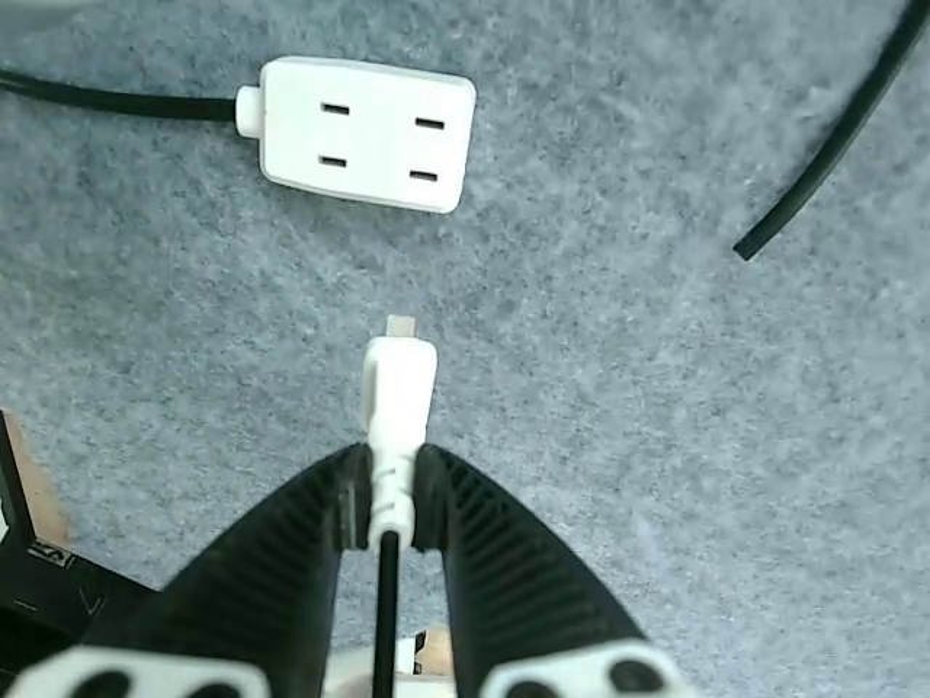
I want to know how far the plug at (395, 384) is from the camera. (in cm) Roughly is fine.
~13 cm
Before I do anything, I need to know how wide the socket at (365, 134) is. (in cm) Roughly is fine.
~3 cm
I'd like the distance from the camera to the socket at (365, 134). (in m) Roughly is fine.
~0.16 m
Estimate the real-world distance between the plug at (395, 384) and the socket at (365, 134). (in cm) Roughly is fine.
~7 cm
